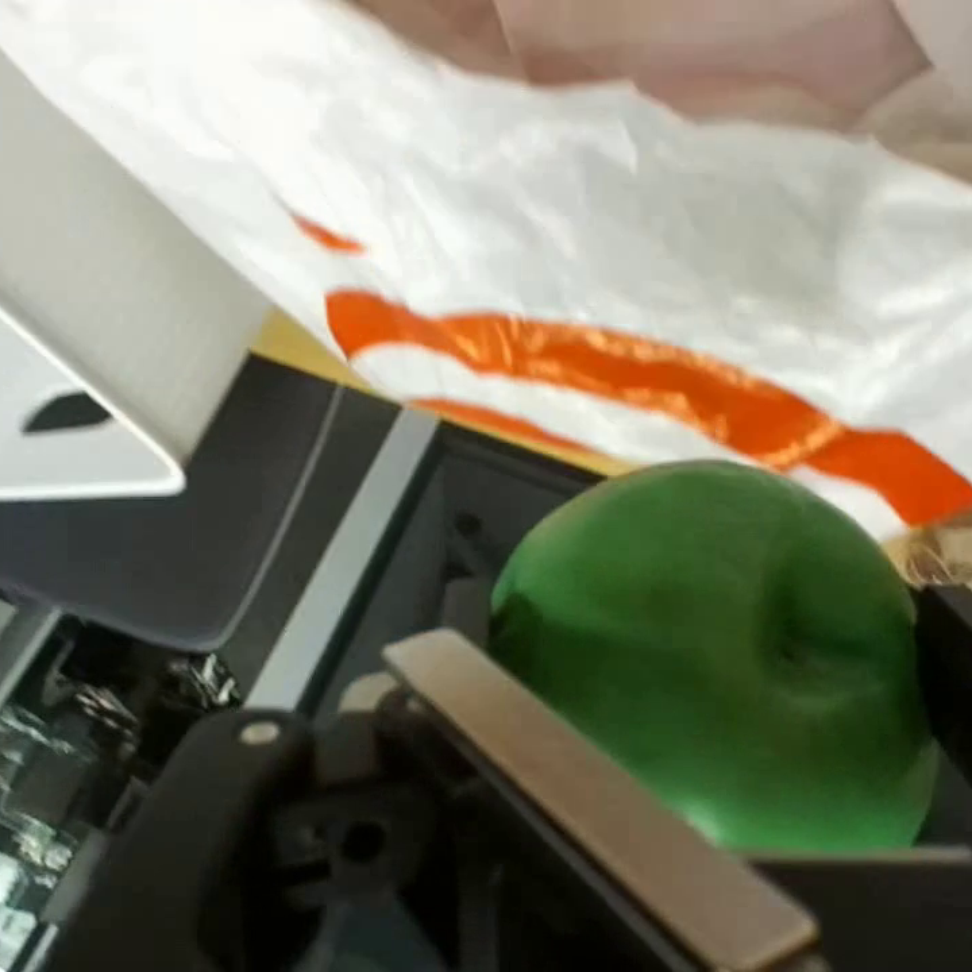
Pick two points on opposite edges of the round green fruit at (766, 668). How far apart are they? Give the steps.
Physical size ≈ 6.9 cm
Opposite edges: (570, 504), (927, 803)
Size in pixels = √((927 - 570)² + (803 - 504)²) = 466 px
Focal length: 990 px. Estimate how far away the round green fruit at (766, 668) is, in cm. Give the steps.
Depth = focal length × physical size / size in pixels = 990 × 6.9 / 466 = 14.7 cm
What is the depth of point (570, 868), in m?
0.085
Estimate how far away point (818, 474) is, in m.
0.262
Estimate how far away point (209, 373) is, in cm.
38.9
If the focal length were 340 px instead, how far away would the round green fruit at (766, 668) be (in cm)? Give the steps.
Depth = focal length × physical size / size in pixels = 340 × 6.9 / 466 = 5.0 cm
